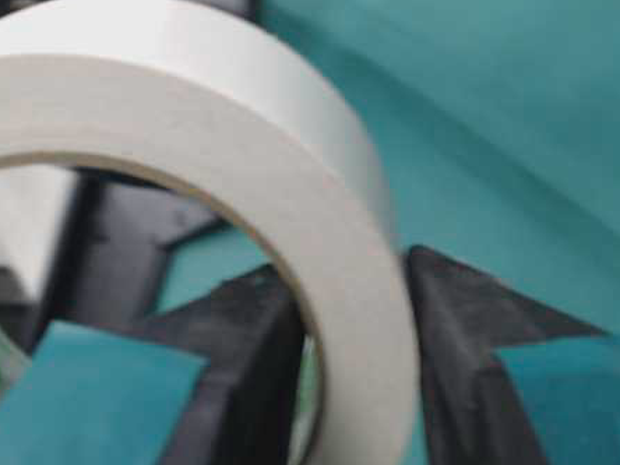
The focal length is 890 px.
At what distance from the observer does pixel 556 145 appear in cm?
38.5

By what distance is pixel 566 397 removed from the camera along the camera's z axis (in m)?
0.082

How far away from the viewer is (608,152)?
0.364m

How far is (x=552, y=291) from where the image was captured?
382 millimetres

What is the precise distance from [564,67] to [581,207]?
6.4 cm

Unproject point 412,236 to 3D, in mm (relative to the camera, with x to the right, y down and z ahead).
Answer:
(52, 2, 450)

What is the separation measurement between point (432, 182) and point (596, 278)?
0.107 m

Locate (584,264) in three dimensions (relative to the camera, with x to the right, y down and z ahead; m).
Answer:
(0.115, 0.013, 0.369)

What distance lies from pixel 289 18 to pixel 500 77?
175 millimetres

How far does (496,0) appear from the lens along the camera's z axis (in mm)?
423

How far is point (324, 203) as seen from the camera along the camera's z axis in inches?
4.58

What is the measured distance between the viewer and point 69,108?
0.110 metres

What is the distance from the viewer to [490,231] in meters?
0.412

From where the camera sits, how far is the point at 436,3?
0.455 metres

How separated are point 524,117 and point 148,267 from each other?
0.843 ft

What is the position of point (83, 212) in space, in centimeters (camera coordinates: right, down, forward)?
(-14.5, -1.3, 57.3)

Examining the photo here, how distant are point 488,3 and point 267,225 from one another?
34.1cm

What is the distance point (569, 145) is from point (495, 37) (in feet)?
0.239
